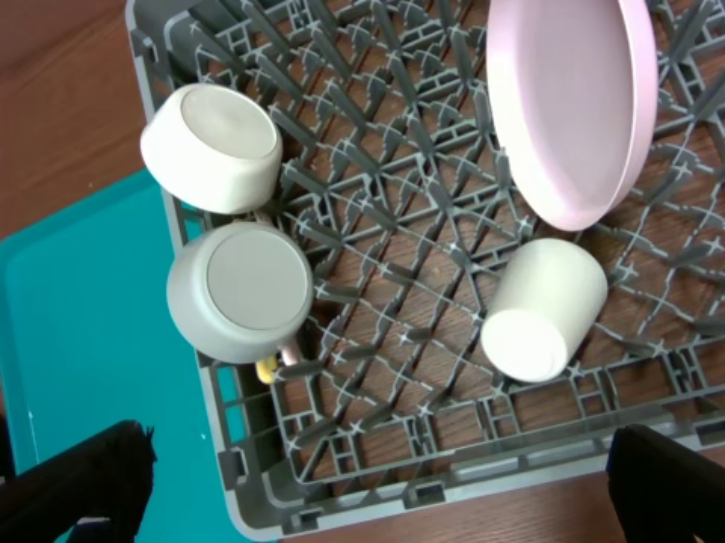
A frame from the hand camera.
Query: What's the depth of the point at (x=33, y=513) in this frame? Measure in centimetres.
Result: 6.6 cm
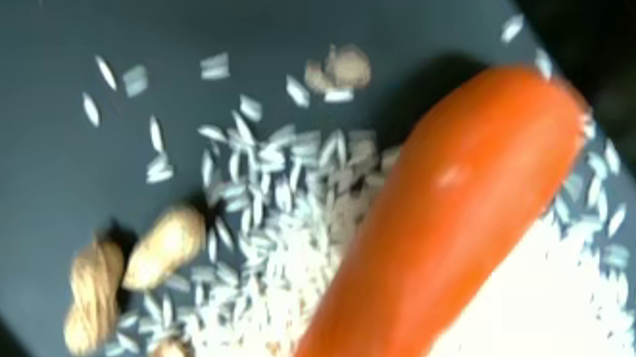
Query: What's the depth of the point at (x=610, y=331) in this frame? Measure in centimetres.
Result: 15.3 cm
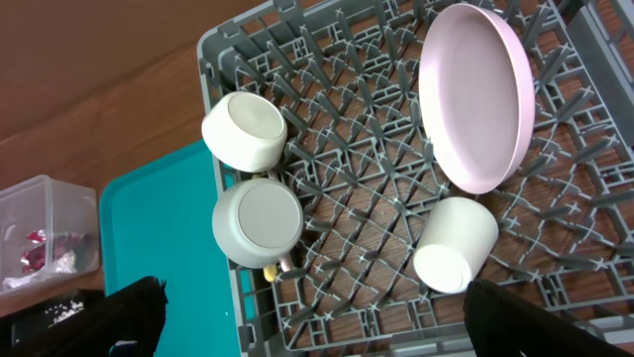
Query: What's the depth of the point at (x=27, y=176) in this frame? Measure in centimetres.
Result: 73.7 cm
